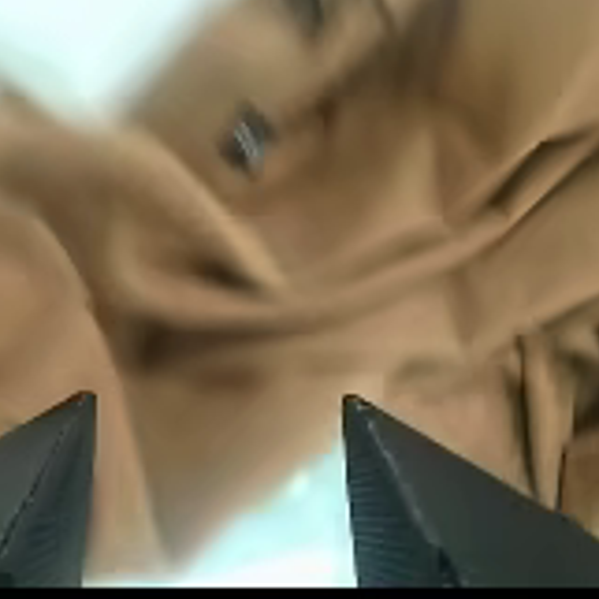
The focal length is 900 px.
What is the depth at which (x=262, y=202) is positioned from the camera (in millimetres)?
305

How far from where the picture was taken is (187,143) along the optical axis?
28.3 centimetres

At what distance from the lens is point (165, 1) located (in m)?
0.270

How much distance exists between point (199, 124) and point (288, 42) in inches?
1.79

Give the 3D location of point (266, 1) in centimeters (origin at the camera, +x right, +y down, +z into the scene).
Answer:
(-1.1, -9.9, 29.4)

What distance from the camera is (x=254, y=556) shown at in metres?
0.335

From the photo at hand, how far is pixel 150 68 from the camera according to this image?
10.68 inches

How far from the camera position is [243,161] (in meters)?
0.299

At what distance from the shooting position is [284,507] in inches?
13.36

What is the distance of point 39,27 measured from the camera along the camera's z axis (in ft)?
0.803

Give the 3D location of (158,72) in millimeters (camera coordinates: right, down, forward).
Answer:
(-44, -70, 273)

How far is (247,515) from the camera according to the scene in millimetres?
328

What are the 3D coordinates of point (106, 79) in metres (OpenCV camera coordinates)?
(-0.057, -0.065, 0.261)
